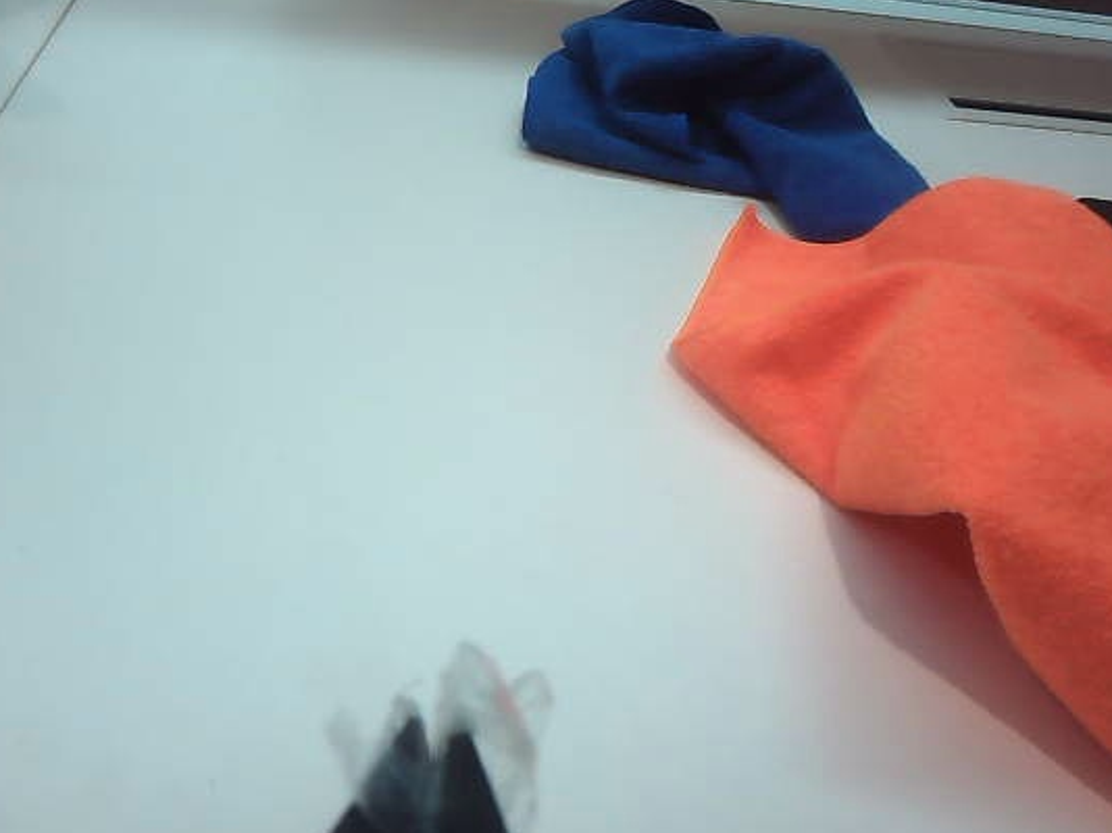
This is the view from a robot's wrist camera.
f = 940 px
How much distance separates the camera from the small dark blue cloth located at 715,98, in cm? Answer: 48.2 centimetres.
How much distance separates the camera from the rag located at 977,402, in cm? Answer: 27.1 centimetres.
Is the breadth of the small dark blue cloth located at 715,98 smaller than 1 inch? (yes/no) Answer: No.
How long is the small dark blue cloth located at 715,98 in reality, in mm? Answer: 203 millimetres.
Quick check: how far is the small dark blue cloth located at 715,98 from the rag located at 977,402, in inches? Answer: 10.3 inches.
